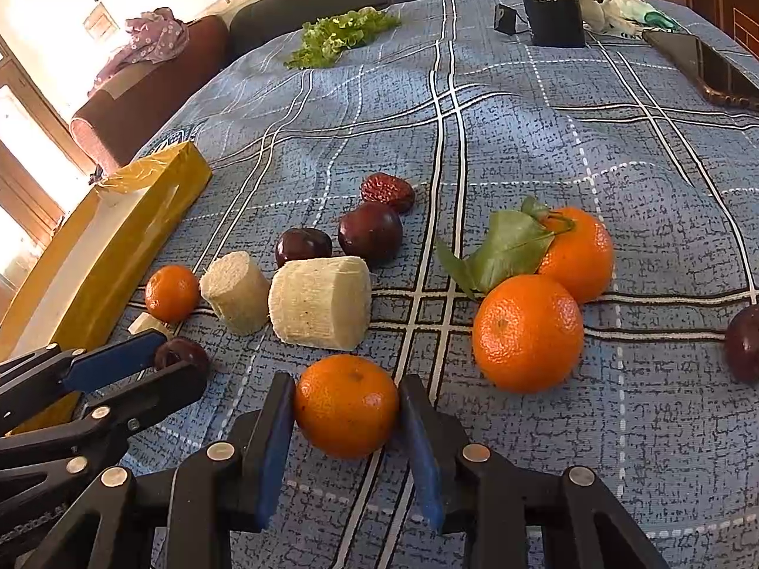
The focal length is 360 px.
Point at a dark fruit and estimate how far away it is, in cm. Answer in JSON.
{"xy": [369, 230], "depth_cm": 15.4}
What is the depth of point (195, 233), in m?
0.26
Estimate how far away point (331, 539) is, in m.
0.10
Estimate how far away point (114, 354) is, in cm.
14.5
